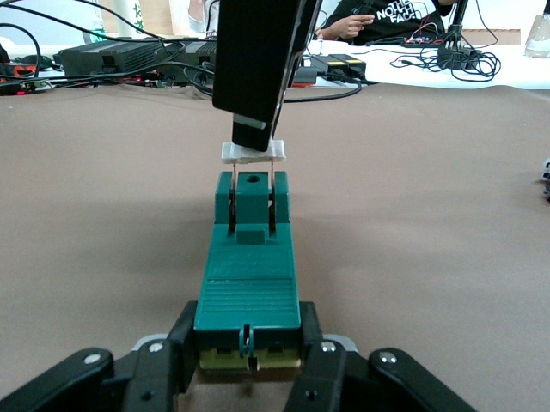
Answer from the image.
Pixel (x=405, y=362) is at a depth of 106 mm.
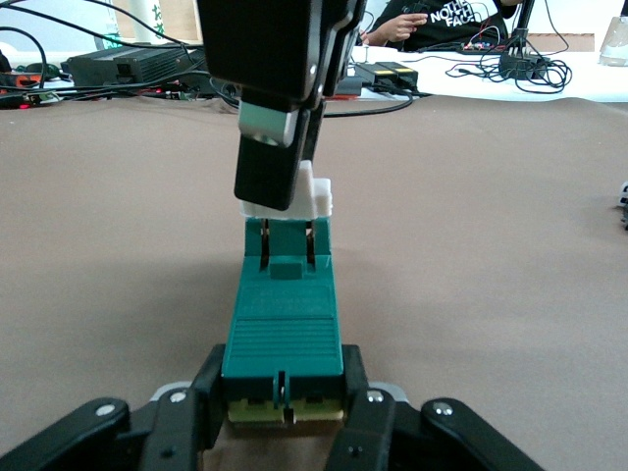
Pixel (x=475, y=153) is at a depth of 393 mm.
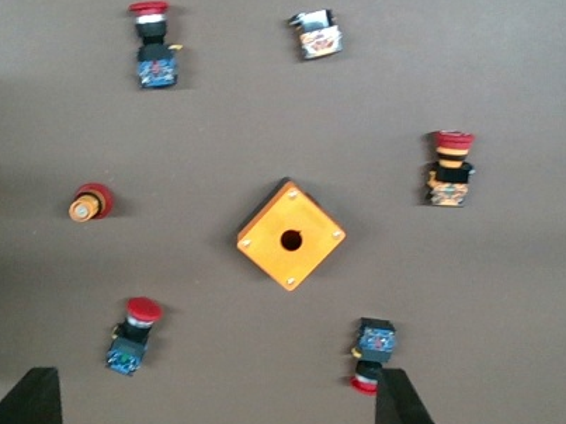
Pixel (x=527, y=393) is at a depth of 650 mm.
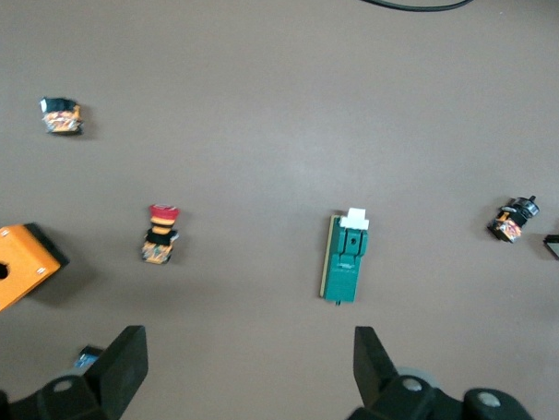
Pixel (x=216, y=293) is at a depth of 508 mm.
